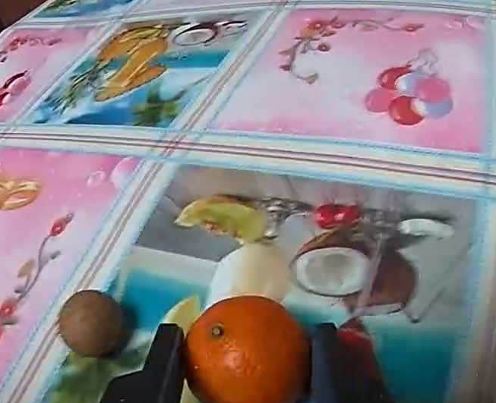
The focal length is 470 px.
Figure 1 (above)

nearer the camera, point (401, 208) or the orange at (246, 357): The orange at (246, 357)
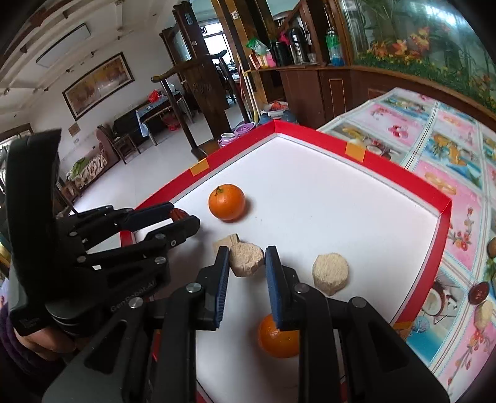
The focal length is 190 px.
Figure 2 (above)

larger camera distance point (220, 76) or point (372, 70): Point (220, 76)
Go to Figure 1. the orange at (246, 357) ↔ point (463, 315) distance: 7 cm
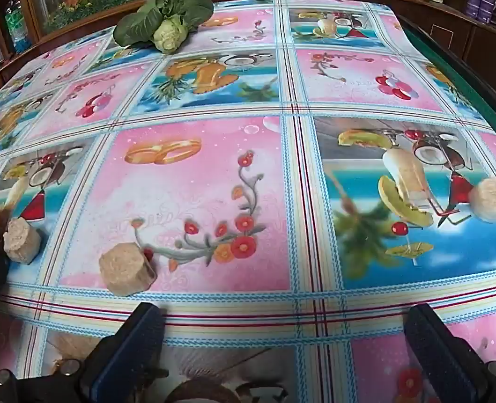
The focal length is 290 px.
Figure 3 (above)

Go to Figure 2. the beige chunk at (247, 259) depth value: 11 cm
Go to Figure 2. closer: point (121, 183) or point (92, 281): Point (92, 281)
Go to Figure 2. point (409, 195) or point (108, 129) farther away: Point (108, 129)
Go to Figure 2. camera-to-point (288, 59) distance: 125 cm
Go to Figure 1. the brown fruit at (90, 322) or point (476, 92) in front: The brown fruit at (90, 322)
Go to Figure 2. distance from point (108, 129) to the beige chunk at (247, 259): 501 cm
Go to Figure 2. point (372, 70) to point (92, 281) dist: 147 cm
